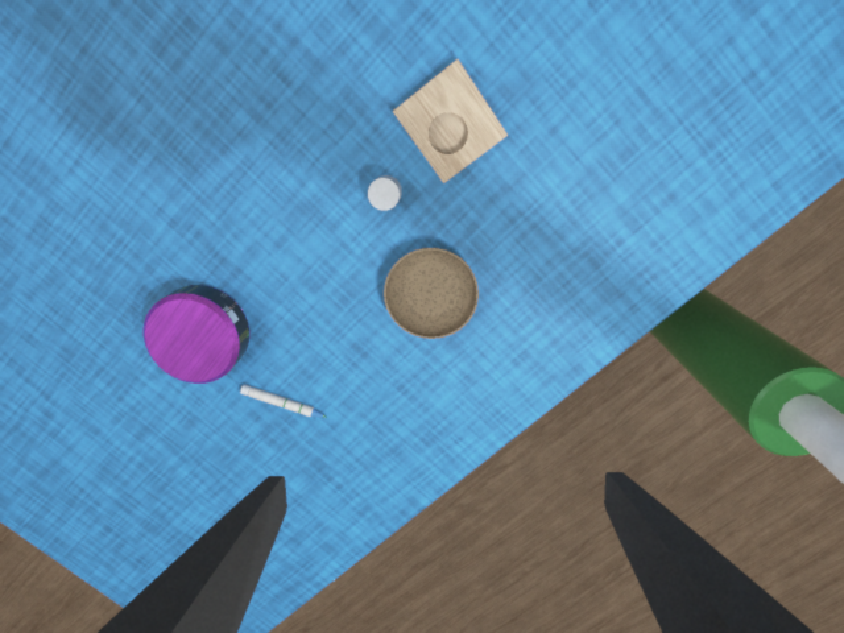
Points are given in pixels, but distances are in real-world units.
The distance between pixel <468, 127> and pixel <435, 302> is 14.9 cm.
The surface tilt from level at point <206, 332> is 0 degrees.
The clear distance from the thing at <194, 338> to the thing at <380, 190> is 15.7 cm.
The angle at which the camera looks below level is 70 degrees.
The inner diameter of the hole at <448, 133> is 3.1 cm.
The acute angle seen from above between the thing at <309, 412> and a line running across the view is 20 degrees.
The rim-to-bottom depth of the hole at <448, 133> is 0.9 cm.
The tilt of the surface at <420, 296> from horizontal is 0 degrees.
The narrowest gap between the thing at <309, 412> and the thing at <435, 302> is 12.5 cm.
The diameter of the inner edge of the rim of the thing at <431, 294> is 7.7 cm.
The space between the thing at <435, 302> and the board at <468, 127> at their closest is 5.2 cm.
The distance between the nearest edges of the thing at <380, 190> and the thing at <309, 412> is 20.5 cm.
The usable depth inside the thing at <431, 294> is 1.7 cm.
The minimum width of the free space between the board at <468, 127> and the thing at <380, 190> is 3.0 cm.
